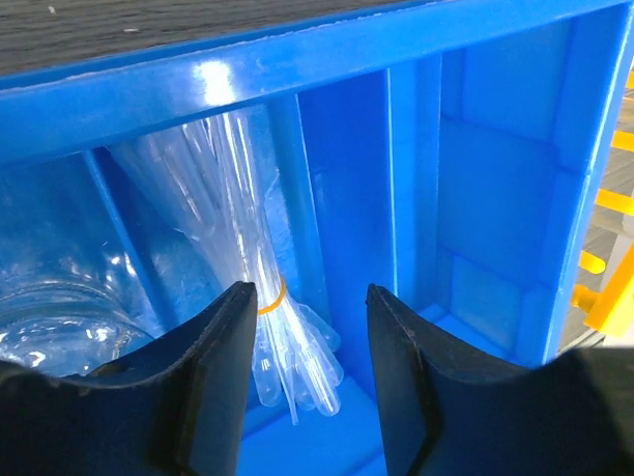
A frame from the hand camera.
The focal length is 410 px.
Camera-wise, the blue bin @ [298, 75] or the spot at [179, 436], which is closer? The spot at [179, 436] is in front.
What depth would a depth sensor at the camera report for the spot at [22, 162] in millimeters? 71 mm, roughly.
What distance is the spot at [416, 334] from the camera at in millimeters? Approximately 94 mm.
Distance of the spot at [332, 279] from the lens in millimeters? Roughly 209 mm.
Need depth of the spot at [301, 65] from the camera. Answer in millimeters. Depth: 88 mm.
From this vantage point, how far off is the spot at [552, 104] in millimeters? Somewhere near 162 mm.
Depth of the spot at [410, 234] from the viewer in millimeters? 239 mm.
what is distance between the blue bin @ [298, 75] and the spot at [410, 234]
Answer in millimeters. Close to 165 mm.
